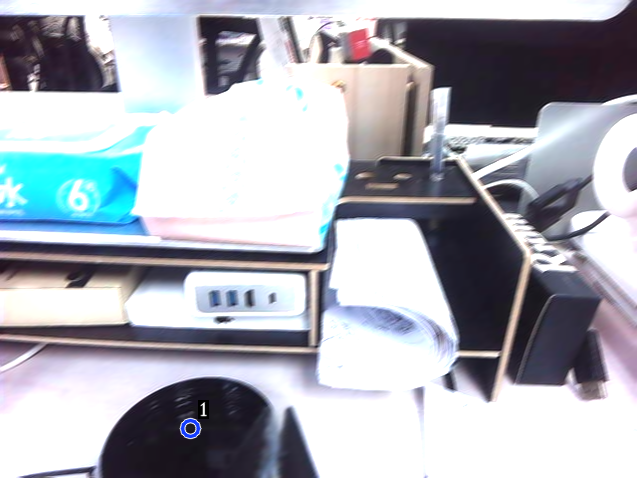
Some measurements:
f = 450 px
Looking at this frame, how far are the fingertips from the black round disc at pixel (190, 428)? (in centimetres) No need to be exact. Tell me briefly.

Around 24 centimetres, I'd say.

